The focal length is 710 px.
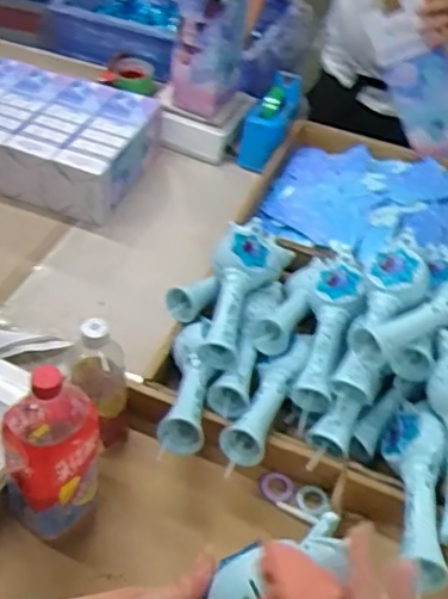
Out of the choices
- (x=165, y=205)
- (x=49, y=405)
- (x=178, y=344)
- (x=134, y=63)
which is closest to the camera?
(x=49, y=405)

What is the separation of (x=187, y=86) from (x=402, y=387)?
2.094 ft

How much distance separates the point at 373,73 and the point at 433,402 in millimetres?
870

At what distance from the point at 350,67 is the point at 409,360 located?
0.850m

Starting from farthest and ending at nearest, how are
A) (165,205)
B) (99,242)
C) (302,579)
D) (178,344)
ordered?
(165,205) > (99,242) > (178,344) > (302,579)

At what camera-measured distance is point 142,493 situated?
2.696 feet

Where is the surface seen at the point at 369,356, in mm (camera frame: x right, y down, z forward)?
(164, 63, 818)

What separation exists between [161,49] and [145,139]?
0.383m

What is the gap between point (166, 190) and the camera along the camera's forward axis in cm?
125.4

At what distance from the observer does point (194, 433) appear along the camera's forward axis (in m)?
0.795

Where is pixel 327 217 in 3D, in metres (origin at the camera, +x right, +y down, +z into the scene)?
(0.167, -0.133, 1.159)

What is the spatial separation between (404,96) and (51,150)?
61.9 cm

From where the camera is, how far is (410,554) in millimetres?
725

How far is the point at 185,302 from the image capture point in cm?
94.5

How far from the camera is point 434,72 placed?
121.4cm

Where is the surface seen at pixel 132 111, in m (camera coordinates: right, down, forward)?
(-0.157, -0.323, 1.198)

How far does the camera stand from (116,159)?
111.1 cm

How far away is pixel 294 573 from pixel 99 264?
0.746 metres

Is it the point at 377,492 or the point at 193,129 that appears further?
the point at 193,129

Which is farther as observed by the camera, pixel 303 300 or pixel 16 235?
pixel 16 235

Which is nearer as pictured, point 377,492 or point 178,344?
point 377,492

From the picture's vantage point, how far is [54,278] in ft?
3.495

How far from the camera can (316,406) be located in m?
0.868
